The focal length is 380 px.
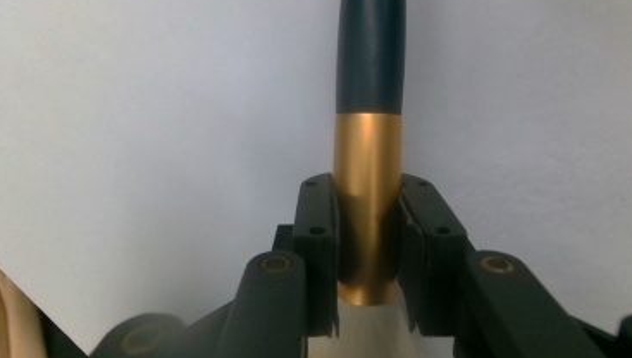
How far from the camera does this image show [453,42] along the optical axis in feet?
0.383

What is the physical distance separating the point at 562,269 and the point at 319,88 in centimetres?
9.7

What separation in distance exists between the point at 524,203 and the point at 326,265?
0.077 m

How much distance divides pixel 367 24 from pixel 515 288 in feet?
0.192

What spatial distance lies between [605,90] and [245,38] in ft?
0.379

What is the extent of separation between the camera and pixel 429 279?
7.0cm

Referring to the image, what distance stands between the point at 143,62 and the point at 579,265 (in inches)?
6.41

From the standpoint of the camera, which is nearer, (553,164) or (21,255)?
(553,164)

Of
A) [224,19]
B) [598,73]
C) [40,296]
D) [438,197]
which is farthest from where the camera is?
[40,296]

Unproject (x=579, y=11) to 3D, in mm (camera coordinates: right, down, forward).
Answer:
(79, -51, 109)

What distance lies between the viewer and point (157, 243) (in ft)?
0.465

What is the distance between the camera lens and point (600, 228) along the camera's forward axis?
11.0 centimetres

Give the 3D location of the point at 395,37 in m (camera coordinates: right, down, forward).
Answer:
(0.017, -0.031, 0.081)

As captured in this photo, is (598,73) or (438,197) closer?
(438,197)

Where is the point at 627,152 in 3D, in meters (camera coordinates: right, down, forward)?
(0.093, -0.008, 0.108)

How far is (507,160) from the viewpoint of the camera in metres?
0.115

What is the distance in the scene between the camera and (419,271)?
0.236 ft

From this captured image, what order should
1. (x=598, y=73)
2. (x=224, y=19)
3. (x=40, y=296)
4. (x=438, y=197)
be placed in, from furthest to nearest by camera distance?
(x=40, y=296) > (x=224, y=19) > (x=598, y=73) > (x=438, y=197)

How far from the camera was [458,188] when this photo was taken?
0.118 m

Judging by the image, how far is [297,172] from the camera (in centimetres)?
12.9

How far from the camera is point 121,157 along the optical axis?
0.469 ft

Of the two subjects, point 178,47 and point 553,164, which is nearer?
point 553,164

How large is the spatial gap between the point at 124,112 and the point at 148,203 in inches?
1.39
